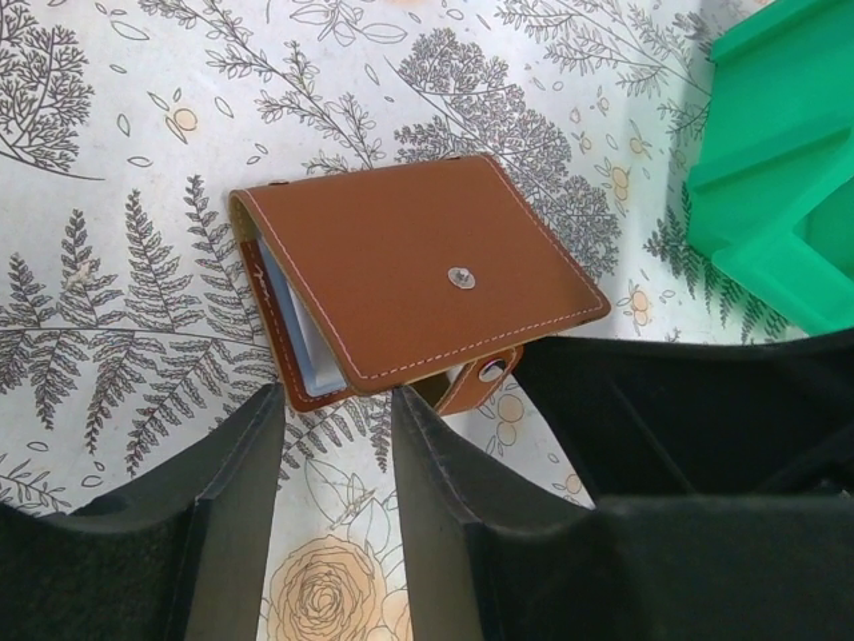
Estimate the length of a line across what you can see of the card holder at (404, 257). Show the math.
Real span ~ 10.0 cm
Opposite edges: (261, 312), (580, 267)
Apparent span = sqrt((580 - 261)**2 + (312 - 267)**2) = 322 px
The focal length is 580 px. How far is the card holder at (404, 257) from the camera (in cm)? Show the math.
Depth = focal length * real span / apparent span = 580 * 10.0 / 322 = 18.0 cm
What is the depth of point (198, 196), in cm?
18.2
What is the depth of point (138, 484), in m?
0.09
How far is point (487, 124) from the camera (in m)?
0.24
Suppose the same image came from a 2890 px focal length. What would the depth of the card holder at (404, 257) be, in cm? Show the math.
Depth = focal length * real span / apparent span = 2890 * 10.0 / 322 = 89.8 cm
